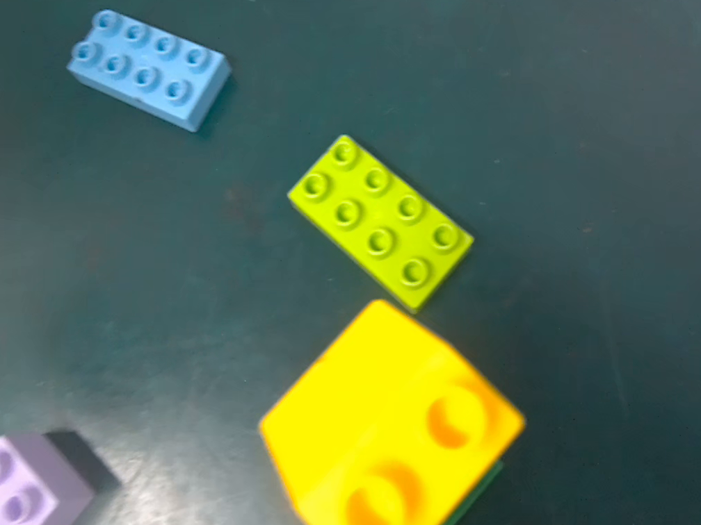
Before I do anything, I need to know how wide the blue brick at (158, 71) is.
Approx. 3.3 cm.
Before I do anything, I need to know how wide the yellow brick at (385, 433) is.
Approx. 3.6 cm.
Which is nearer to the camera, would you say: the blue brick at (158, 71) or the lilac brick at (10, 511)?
The lilac brick.
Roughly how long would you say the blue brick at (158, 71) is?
Approx. 6.6 cm.
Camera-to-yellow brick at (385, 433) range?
Approx. 7.7 cm.
